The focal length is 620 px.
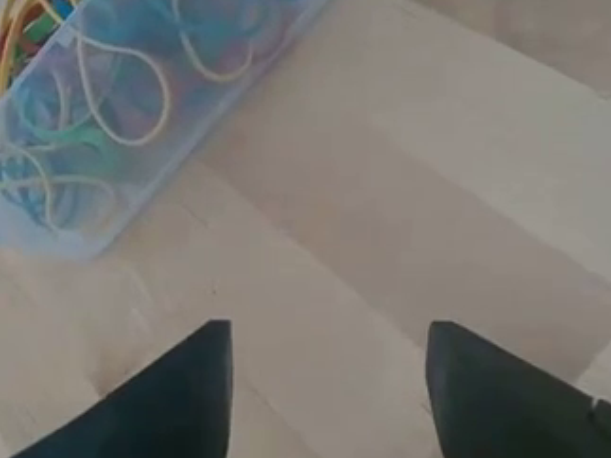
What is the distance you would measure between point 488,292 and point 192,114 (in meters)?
0.132

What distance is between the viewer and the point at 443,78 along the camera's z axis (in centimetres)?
21.2

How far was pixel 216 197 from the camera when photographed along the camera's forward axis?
23.6 cm

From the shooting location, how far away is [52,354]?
0.807 ft

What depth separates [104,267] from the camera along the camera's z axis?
24.8 cm

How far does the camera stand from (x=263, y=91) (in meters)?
0.242

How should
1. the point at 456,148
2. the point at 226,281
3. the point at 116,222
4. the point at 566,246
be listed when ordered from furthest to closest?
1. the point at 116,222
2. the point at 226,281
3. the point at 456,148
4. the point at 566,246

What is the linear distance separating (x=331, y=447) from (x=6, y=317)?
0.161m

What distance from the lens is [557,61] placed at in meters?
0.197

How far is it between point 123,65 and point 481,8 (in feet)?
0.399

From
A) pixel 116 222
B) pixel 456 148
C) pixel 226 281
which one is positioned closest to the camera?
pixel 456 148

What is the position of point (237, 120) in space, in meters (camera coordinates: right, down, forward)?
(-0.027, -0.043, 0.243)

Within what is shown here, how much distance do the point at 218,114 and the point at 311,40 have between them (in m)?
0.046

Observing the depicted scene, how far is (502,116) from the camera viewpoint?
199 millimetres

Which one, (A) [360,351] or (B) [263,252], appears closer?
(A) [360,351]

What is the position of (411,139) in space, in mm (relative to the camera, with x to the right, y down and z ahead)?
(35, -30, 210)

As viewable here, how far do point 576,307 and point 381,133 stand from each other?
85mm

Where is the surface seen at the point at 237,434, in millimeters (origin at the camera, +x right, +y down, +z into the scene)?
(-23, 69, 202)

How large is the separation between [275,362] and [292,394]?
0.012m

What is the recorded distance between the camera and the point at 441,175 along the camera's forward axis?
0.661 feet

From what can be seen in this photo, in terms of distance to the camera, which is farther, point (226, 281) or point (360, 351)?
point (226, 281)

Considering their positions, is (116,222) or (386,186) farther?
(116,222)

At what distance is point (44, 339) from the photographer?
250 mm
